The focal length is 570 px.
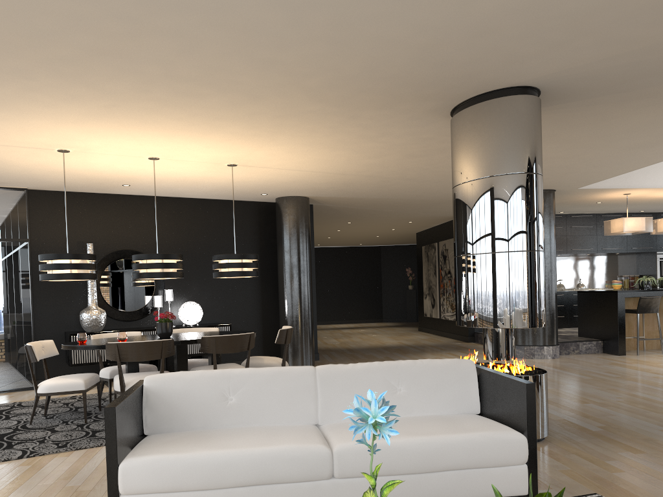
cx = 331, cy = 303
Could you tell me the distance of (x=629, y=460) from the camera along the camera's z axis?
393 cm

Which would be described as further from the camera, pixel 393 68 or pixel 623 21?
pixel 393 68

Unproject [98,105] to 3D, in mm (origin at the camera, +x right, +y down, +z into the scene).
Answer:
(-1824, -1548, 4479)

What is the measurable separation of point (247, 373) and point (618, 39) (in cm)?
305

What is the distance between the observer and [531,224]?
4365mm

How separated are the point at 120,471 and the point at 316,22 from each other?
2.56m

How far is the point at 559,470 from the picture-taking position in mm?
3755

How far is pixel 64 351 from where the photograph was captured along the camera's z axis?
26.3 feet

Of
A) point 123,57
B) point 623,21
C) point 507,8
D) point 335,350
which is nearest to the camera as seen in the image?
point 507,8

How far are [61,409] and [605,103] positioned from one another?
614cm

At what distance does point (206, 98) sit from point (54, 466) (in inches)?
118

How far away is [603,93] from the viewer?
4568mm

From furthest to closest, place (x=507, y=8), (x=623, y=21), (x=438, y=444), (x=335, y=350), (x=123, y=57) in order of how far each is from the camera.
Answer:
(x=335, y=350) > (x=123, y=57) > (x=623, y=21) > (x=507, y=8) > (x=438, y=444)

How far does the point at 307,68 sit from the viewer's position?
12.6 ft

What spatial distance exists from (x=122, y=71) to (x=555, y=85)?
10.3ft

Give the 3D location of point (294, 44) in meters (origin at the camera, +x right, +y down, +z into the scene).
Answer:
(-0.23, -1.57, 3.47)

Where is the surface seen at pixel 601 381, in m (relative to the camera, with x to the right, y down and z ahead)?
(3.33, 0.96, 7.04)

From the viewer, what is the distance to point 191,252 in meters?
8.91

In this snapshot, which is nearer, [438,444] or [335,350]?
[438,444]

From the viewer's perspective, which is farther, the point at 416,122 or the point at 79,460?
the point at 416,122

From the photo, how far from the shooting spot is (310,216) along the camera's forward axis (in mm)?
9941

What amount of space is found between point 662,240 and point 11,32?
13.3 metres

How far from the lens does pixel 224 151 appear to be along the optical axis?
604cm
